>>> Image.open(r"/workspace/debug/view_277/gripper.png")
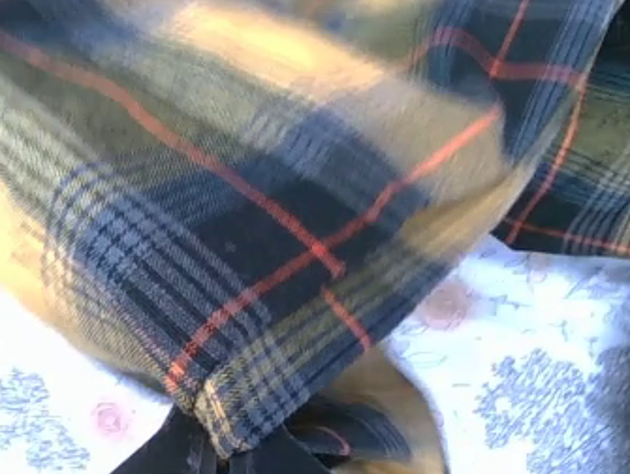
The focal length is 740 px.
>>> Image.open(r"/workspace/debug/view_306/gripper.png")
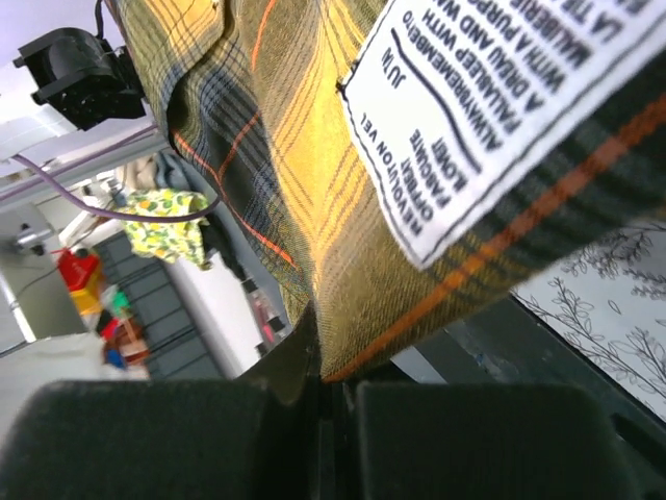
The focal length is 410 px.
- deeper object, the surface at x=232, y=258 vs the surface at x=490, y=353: the surface at x=232, y=258
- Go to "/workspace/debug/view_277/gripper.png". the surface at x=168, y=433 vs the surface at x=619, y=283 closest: the surface at x=168, y=433
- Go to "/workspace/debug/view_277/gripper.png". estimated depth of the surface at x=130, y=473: 9 centimetres
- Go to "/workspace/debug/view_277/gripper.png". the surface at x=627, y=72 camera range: 29 centimetres
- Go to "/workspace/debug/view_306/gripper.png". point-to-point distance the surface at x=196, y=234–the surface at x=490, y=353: 77 centimetres
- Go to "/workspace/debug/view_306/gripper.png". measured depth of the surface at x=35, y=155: 71 centimetres
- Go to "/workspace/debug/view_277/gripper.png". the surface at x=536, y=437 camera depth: 38 centimetres
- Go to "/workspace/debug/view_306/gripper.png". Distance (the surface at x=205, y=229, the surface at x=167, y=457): 89 centimetres
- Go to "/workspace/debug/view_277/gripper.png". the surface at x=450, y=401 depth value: 39 centimetres
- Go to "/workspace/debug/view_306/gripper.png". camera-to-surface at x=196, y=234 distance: 88 centimetres
